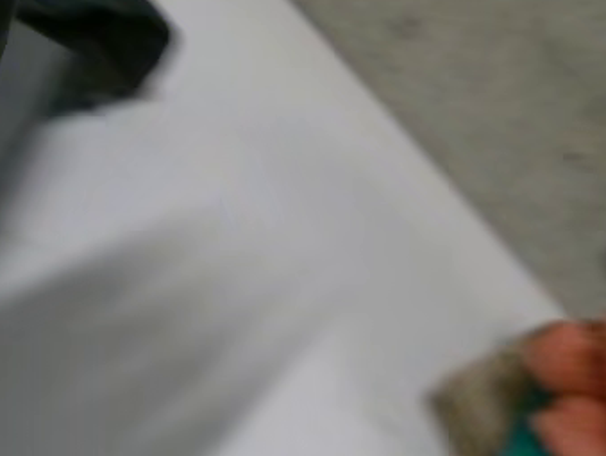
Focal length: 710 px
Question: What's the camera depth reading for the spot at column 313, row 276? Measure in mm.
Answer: Roughly 400 mm.

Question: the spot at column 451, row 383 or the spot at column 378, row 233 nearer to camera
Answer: The spot at column 451, row 383.

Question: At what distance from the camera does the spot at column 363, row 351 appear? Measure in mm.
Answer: Roughly 387 mm.

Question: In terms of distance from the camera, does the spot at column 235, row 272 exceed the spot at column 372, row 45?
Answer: No.

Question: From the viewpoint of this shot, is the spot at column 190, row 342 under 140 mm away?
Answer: No.

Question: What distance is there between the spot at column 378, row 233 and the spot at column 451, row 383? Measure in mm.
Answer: Roughly 125 mm.

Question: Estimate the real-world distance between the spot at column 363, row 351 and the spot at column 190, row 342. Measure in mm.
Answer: Roughly 121 mm.

